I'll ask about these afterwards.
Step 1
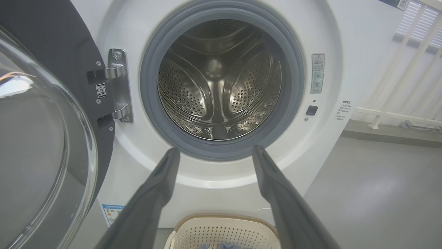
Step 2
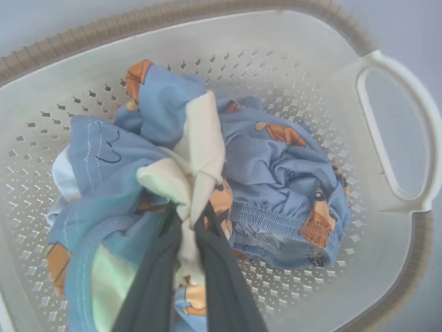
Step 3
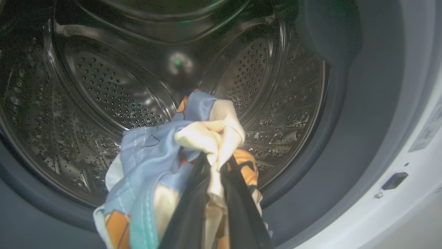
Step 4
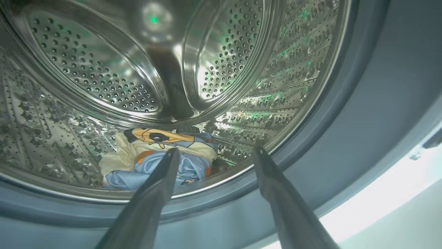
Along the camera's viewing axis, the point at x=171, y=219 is 20.7 centimetres out.
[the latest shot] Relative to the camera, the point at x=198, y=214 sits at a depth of 21.5 centimetres.
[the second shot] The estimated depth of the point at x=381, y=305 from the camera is 18.3 centimetres.
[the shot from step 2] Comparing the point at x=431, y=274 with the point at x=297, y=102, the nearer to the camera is the point at x=297, y=102.
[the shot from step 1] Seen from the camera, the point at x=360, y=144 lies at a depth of 121.9 centimetres.
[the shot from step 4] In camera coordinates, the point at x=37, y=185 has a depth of 14.1 centimetres.
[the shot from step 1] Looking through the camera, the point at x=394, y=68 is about 113.2 centimetres away.
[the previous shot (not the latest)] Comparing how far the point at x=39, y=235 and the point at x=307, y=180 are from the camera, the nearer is the point at x=39, y=235.
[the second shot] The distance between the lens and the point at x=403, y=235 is 19.3 centimetres.
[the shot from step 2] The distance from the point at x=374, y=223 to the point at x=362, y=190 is 3.0 centimetres.
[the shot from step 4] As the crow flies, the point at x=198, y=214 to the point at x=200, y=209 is 0.6 centimetres.
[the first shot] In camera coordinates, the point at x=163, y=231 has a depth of 52.2 centimetres.
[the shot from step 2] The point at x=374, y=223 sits 21.5 centimetres from the camera.
